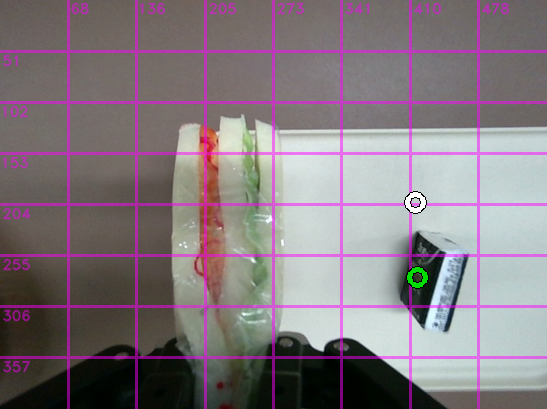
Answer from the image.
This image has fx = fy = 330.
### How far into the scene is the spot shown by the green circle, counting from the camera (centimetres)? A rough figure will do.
30 centimetres

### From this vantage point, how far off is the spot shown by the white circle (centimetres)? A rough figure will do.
31 centimetres

